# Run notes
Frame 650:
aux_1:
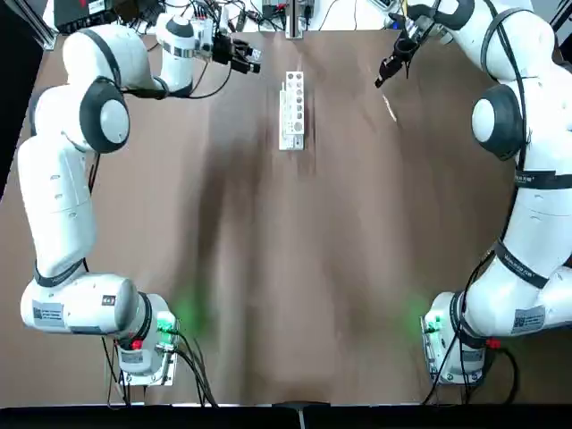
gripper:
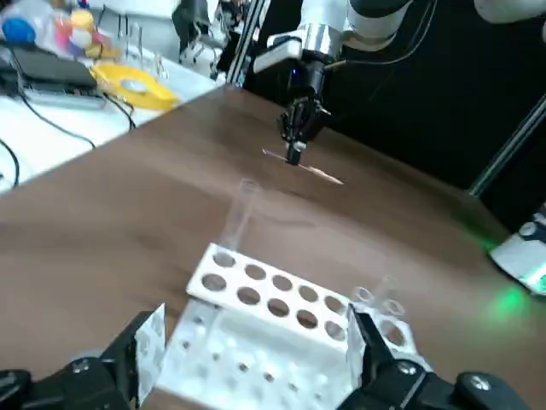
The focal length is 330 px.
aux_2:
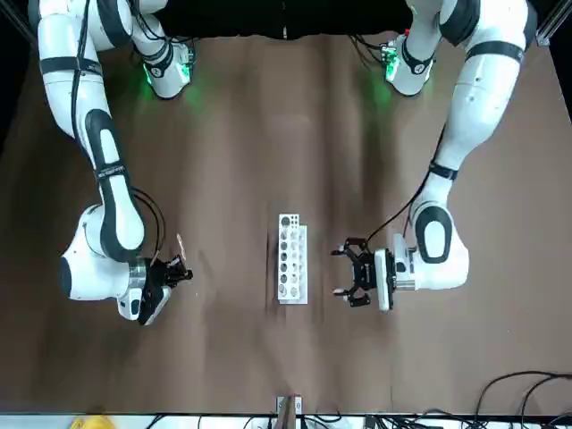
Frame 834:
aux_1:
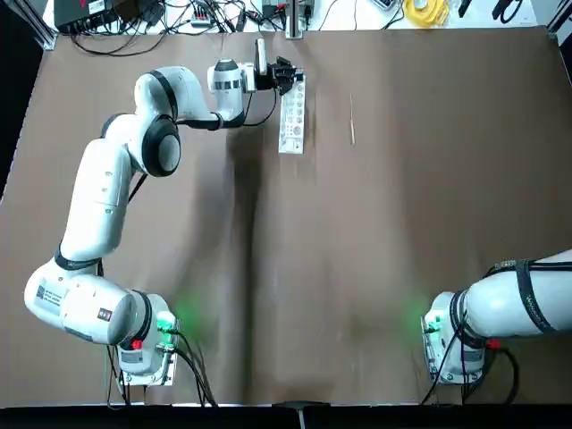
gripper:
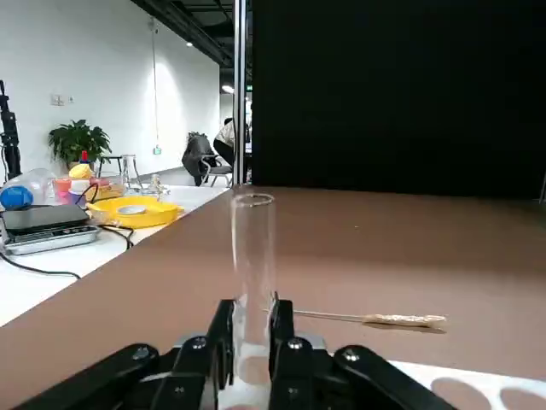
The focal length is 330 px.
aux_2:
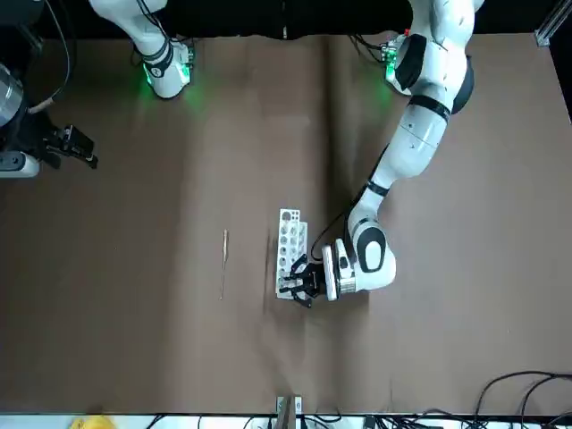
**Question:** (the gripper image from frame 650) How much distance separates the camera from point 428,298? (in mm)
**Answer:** 596

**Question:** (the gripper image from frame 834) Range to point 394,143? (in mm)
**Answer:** 1257

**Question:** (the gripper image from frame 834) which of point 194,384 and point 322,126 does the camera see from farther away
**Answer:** point 322,126

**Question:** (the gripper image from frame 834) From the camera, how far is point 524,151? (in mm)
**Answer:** 1193

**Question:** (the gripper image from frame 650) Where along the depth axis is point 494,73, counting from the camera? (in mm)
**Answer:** 1247

